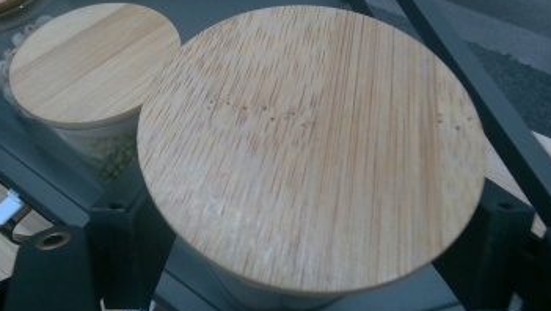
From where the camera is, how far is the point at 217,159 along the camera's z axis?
56mm

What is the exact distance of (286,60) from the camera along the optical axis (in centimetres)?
6.6

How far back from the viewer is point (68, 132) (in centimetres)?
12.2

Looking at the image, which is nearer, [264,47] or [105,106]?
[264,47]

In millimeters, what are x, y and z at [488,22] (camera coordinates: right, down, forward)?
(848, -529, 1364)

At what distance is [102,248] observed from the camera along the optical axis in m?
0.068

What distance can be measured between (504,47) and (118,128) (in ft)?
5.066

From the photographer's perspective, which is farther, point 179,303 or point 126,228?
point 179,303

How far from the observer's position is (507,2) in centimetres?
143.1

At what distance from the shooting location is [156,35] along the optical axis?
0.136 metres

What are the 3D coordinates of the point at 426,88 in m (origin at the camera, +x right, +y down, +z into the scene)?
(0.028, -0.012, 0.064)

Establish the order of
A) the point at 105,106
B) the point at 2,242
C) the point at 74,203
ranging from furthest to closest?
the point at 2,242, the point at 74,203, the point at 105,106

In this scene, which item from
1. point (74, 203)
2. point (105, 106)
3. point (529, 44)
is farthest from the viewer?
point (529, 44)

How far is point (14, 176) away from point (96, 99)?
3.57 inches

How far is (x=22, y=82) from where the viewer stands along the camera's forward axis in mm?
122

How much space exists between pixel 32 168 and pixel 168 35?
12.4 centimetres

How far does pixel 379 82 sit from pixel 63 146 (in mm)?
201

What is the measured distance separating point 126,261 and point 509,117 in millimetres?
168

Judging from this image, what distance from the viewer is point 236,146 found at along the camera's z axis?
57 mm

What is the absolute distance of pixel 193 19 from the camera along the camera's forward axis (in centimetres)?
26.5

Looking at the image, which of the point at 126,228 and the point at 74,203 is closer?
the point at 126,228

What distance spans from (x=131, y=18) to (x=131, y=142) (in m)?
0.054

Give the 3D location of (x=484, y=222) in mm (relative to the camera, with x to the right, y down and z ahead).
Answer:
(41, 13, 69)
